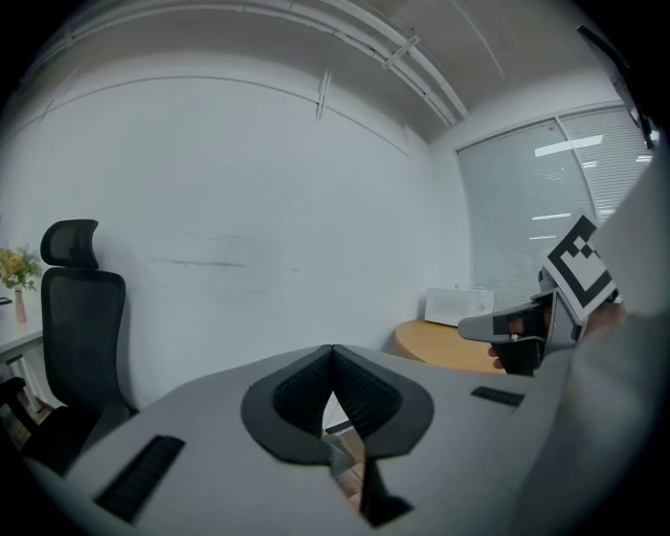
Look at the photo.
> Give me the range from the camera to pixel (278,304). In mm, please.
Pixel (278,304) sits about 623 millimeters away.
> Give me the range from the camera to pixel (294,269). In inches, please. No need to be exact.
That's 26 inches.
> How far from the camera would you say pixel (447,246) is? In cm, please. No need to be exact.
Roughly 132 centimeters from the viewpoint.
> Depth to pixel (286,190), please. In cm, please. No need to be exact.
64 centimeters or so.
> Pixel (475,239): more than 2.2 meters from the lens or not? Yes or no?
No.
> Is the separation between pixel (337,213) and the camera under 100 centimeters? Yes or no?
Yes.
